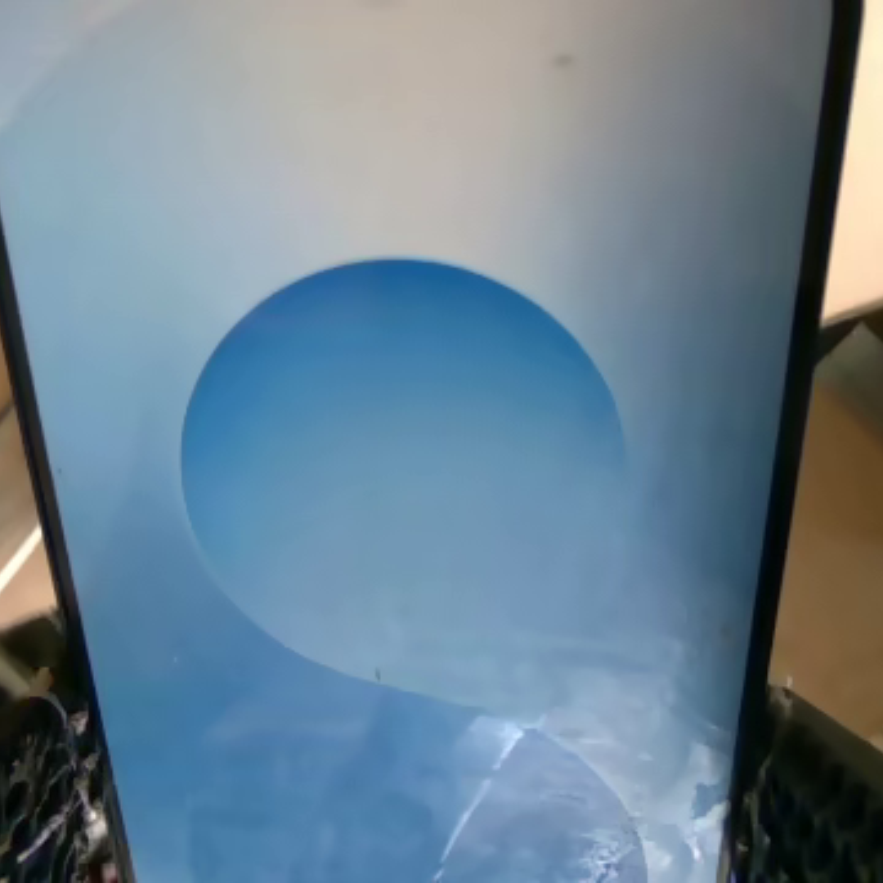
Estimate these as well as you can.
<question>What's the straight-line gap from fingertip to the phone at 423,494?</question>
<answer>roughly 31 mm</answer>
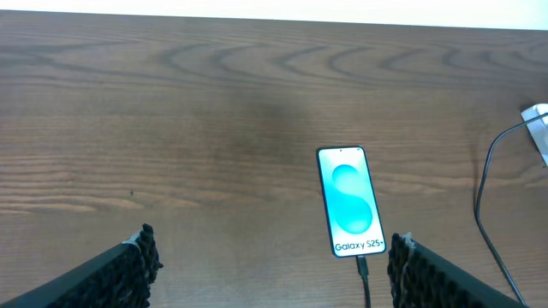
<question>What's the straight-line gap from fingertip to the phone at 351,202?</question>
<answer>roughly 322 mm</answer>
